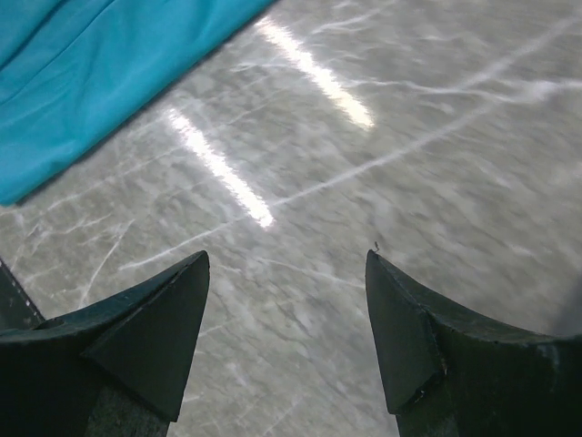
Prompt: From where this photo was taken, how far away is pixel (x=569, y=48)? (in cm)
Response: 22.0 cm

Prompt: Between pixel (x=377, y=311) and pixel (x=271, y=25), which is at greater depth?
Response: Pixel (x=271, y=25)

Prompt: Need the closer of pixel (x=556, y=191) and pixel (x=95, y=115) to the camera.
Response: Pixel (x=556, y=191)

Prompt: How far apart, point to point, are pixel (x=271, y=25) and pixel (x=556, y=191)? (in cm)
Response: 23.0 cm

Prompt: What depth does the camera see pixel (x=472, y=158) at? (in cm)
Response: 23.8 cm

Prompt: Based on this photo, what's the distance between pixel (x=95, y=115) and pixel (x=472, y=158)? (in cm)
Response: 31.1 cm

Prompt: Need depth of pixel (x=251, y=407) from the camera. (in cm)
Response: 29.3 cm

